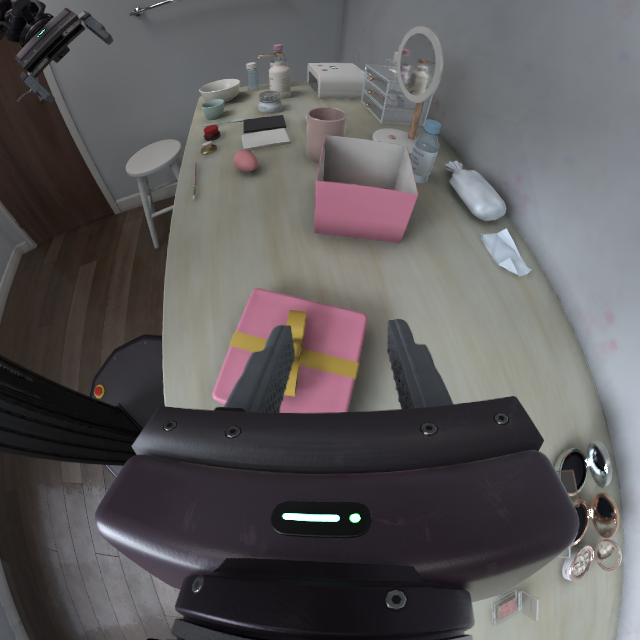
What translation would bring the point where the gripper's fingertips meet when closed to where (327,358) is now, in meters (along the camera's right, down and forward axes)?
(-0.004, 0.030, 0.139)

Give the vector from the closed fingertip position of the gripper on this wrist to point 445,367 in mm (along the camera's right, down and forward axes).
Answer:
(143, 48, 170)

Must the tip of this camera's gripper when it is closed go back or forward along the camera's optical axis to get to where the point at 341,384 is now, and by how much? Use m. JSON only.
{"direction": "forward", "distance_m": 0.129}

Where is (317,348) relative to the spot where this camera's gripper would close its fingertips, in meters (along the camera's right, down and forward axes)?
(-0.014, 0.020, 0.145)

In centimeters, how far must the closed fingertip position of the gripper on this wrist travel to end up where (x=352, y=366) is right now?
14.4

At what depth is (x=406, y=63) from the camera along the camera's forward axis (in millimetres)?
405

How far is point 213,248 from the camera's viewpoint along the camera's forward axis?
401mm

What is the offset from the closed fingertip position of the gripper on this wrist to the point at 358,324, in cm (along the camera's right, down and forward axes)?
(3.2, -0.5, 16.0)

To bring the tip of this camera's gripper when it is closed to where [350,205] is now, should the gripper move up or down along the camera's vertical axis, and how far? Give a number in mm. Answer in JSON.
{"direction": "up", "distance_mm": 161}

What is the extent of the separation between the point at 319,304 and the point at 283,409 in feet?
0.408

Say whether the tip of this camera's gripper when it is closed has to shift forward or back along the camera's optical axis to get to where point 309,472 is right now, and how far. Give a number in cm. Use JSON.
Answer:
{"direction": "back", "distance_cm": 10.4}

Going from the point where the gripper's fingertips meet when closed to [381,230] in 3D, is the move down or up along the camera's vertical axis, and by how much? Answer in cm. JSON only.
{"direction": "up", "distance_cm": 13.8}

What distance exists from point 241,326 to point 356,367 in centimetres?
13.3

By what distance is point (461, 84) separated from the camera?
17.65 inches

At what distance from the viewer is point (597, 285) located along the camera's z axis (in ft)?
0.992

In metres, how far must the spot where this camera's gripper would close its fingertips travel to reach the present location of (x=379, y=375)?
0.182

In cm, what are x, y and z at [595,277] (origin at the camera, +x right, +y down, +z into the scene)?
(42.7, -6.6, 30.4)

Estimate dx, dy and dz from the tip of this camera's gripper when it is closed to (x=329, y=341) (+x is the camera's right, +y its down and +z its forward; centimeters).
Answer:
(-0.1, 1.3, 14.9)

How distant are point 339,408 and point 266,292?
0.156 metres

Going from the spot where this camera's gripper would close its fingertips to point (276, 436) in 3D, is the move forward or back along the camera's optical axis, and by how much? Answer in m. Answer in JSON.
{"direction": "back", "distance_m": 0.094}
